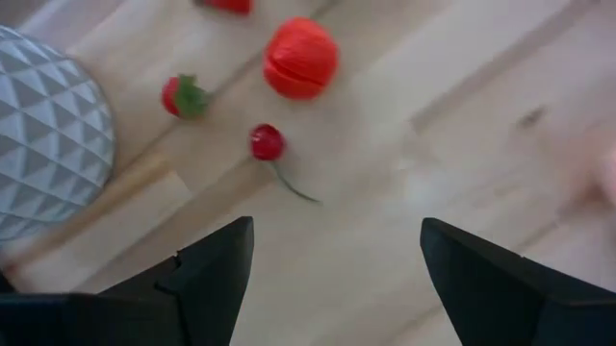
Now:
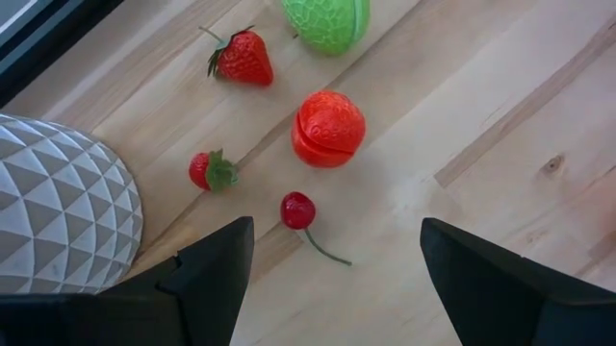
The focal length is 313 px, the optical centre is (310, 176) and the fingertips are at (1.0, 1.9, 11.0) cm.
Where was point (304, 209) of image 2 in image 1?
[274, 142]
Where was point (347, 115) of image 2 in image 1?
[319, 42]
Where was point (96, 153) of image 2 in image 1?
[66, 68]
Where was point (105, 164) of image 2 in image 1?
[74, 80]
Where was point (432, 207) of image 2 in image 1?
[405, 152]
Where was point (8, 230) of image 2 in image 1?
out of view
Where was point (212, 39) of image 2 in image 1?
out of view
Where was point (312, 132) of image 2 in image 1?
[282, 56]
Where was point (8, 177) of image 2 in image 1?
out of view
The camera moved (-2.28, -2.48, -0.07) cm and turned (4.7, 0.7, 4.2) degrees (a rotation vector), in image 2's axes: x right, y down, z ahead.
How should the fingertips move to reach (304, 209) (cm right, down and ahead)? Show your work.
Match in image 1: (274, 142)
Lens distortion: small
With the camera's turn undone = (274, 142) rotated by (-4.7, -0.7, -4.2) degrees = (269, 171)
Shift in y = 171 - 209 = -38 px
Pixels from centre = 171 - 176 = -5 px
Depth = (focal length · move down - pixels from centre · move ahead) / shift = (313 · (-2.48) - (-5) · (-0.07)) / (-38) = (-776.24 - 0.35) / (-38) = -776.59 / (-38) = 20.4 cm
Right of the camera = (x - centre x) · depth / focal length = (304 - 310) · 20.4 / 313 = -0.4 cm
Down from the camera = (y - centre y) · depth / focal length = (209 - 176) · 20.4 / 313 = 2.2 cm
From the fingertips = (right, down, depth) - fingertips = (-0.4, 2.2, 20.4) - (1.0, 1.9, 11.0) = (-1.4, 0.3, 9.4) cm
Would the fingertips close on that exact spot? no
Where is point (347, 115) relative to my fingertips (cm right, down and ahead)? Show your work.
Match in image 1: (319, 42)
Lens distortion: small
With the camera's turn undone = (319, 42) rotated by (-4.7, -0.7, -4.2) degrees = (306, 71)
Shift in y = 71 - 115 = -44 px
Pixels from centre = 71 - 176 = -105 px
Depth = (focal length · move down - pixels from centre · move ahead) / shift = (313 · (-2.48) - (-105) · (-0.07)) / (-44) = (-776.24 - 7.35) / (-44) = -783.59 / (-44) = 17.8 cm
Right of the camera = (x - centre x) · depth / focal length = (347 - 310) · 17.8 / 313 = 2.1 cm
Down from the camera = (y - centre y) · depth / focal length = (115 - 176) · 17.8 / 313 = -3.5 cm
From the fingertips = (right, down, depth) - fingertips = (2.1, -3.5, 17.8) - (1.0, 1.9, 11.0) = (1.1, -5.4, 6.8) cm
Would the fingertips close on that exact spot? no
